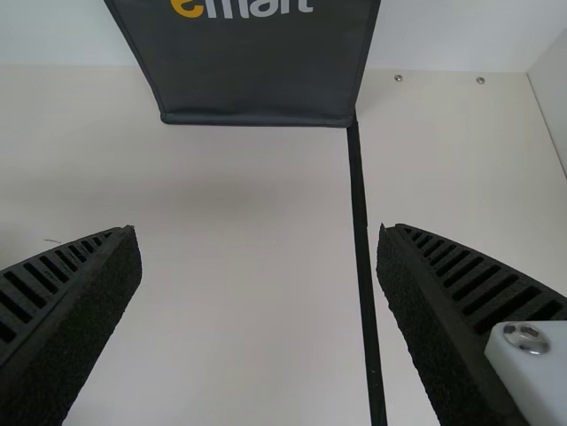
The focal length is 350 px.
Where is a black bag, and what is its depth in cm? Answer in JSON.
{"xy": [246, 62], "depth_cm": 43.3}
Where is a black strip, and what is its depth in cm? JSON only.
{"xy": [375, 398], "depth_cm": 38.2}
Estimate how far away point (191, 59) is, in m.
0.43
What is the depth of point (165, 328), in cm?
41.0
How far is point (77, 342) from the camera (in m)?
0.08
